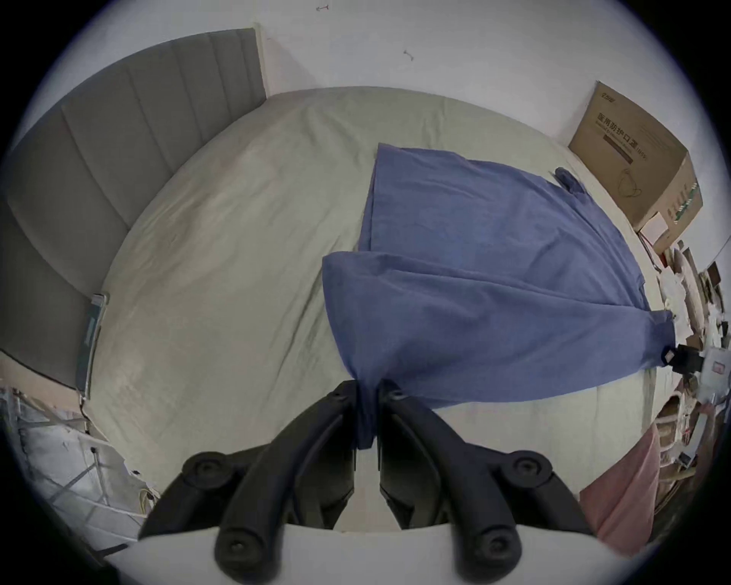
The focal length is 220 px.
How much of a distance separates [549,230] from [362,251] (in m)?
0.269

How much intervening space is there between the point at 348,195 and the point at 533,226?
9.92 inches

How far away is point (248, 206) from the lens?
0.234 metres

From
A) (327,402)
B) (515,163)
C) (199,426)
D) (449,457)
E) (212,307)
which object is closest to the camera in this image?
(449,457)

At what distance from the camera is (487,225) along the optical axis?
225mm

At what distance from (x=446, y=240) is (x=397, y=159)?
168 mm

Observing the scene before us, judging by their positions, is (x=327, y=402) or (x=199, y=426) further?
(x=199, y=426)

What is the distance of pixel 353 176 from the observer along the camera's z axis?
260mm

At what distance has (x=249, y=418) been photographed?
0.133 metres

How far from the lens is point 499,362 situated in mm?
145

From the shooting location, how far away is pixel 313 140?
1.040 ft

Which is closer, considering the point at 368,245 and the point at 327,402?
the point at 327,402

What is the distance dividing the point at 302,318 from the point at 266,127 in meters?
0.494

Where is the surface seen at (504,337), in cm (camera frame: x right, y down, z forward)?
(11.3, 3.6, 15.2)

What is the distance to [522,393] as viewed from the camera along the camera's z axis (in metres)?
0.136

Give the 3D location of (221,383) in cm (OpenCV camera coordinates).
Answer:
(-11.8, 7.4, 14.3)

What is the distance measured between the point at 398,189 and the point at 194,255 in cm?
25.9

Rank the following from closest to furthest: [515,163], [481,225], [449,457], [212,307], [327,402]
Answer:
[449,457]
[327,402]
[212,307]
[481,225]
[515,163]

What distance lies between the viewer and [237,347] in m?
0.158

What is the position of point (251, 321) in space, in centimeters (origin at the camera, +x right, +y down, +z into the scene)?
(-9.8, 2.4, 16.8)

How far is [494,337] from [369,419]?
12.0cm

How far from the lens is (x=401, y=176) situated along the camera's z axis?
0.261 m

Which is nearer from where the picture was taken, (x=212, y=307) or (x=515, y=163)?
(x=212, y=307)
